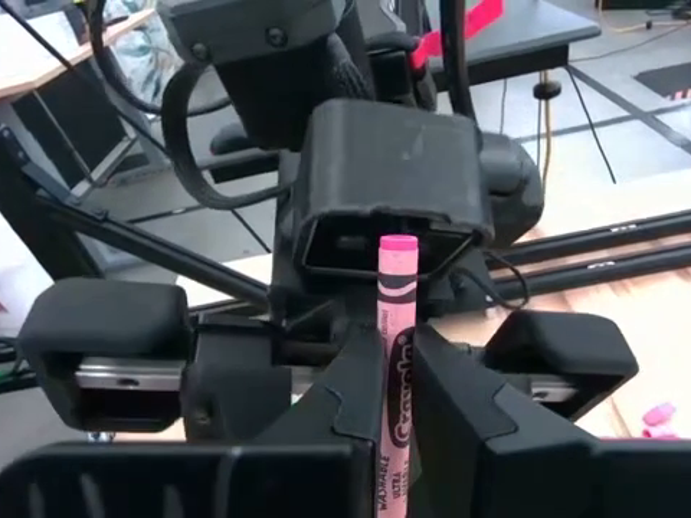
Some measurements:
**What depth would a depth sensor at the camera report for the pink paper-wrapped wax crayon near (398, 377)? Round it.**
About 10 cm

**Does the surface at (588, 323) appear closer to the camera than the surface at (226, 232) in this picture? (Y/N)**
Y

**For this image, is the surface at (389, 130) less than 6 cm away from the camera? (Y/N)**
N

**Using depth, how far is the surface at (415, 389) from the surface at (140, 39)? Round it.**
About 420 cm

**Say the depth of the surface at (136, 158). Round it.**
About 362 cm

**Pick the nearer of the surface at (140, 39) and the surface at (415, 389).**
The surface at (415, 389)

